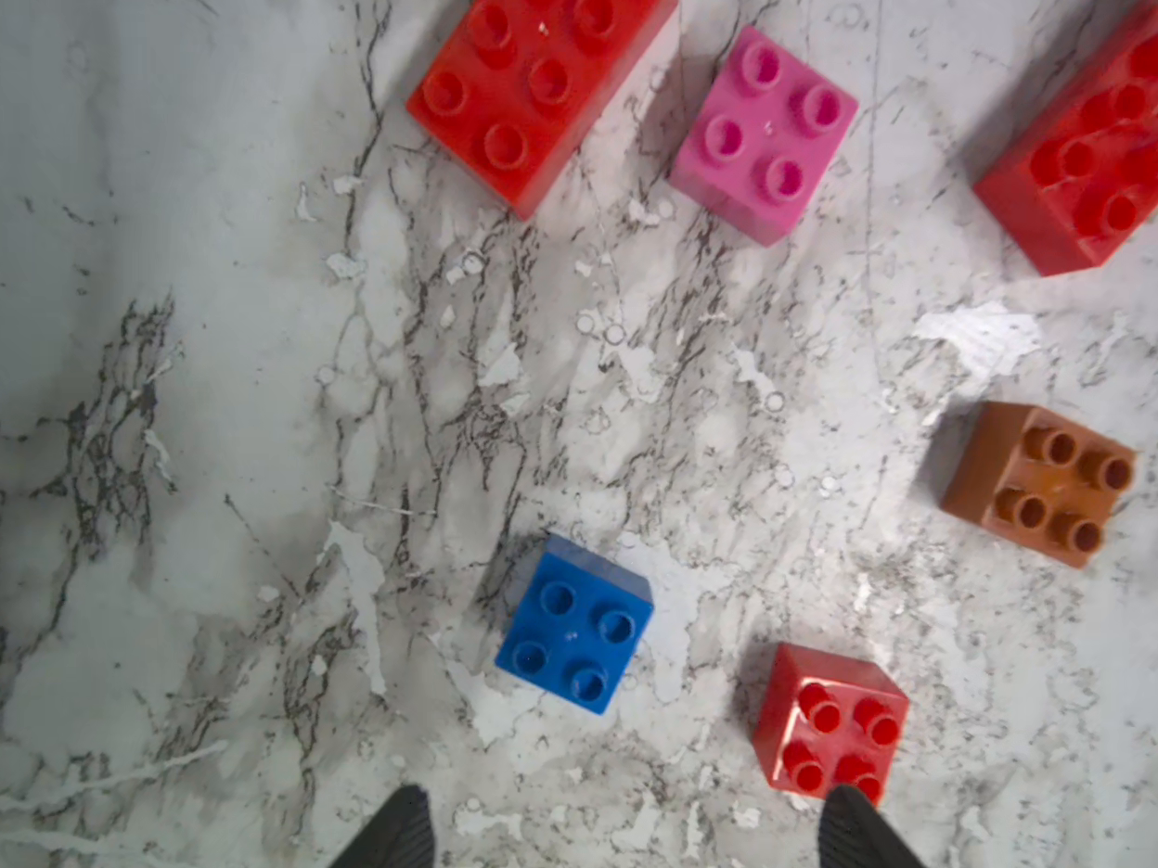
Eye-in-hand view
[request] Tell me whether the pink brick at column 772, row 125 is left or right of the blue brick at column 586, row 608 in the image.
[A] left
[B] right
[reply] [B] right
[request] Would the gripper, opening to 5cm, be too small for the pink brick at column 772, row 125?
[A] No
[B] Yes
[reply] [A] No
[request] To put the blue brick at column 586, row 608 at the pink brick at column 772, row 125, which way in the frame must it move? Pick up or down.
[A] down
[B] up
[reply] [B] up
